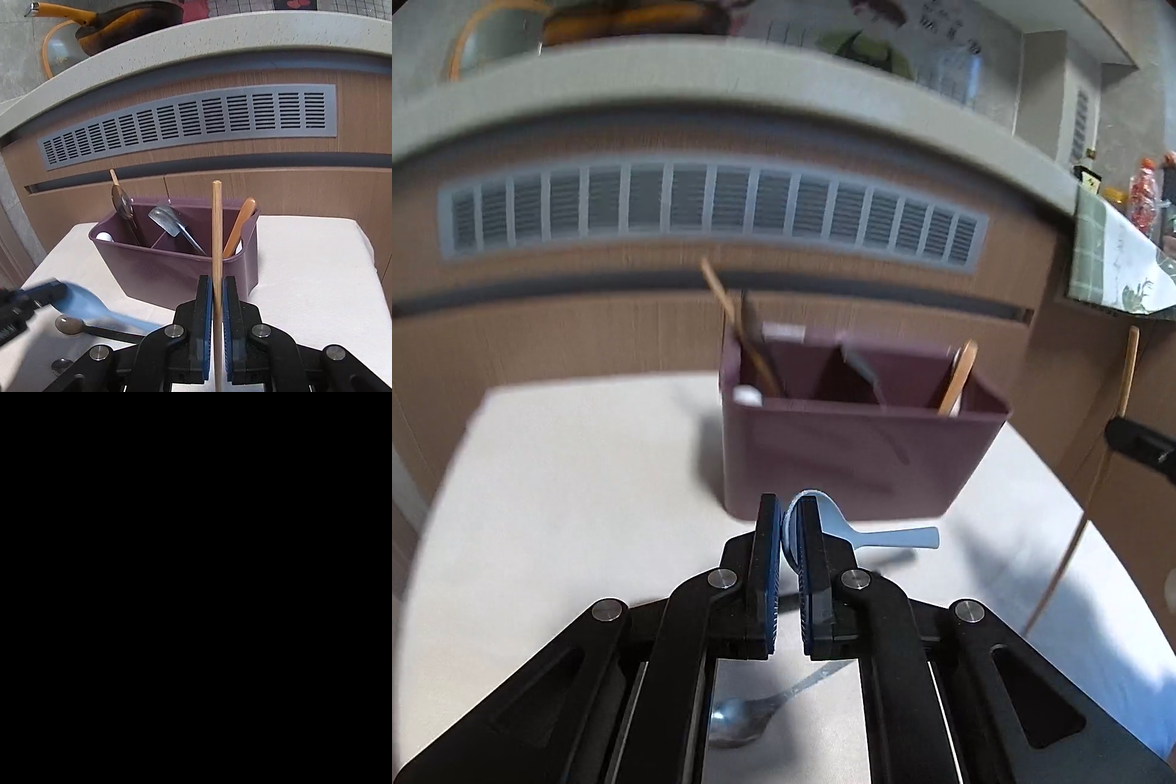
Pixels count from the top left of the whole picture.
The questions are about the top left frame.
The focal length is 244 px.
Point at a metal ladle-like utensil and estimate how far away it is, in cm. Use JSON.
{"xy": [165, 220], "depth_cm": 26.7}
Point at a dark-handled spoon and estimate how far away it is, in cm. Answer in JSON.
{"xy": [76, 326], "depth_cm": 26.0}
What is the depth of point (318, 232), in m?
0.364
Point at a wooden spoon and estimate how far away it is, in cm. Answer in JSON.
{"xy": [240, 226], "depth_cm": 24.4}
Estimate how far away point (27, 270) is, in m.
0.562
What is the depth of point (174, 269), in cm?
22.7
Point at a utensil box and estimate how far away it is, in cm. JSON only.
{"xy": [171, 269], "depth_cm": 22.8}
